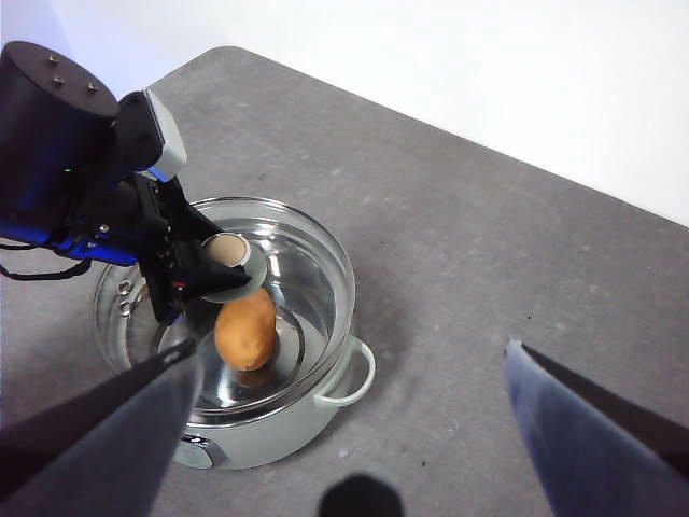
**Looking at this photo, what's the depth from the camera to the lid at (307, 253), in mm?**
527 millimeters

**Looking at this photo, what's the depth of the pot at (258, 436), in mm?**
432 millimeters

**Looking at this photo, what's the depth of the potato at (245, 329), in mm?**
499 millimeters

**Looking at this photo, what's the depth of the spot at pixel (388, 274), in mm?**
675 millimeters

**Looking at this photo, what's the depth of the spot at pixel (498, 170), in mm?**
808 millimeters

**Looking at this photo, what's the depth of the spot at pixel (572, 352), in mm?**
604 millimeters

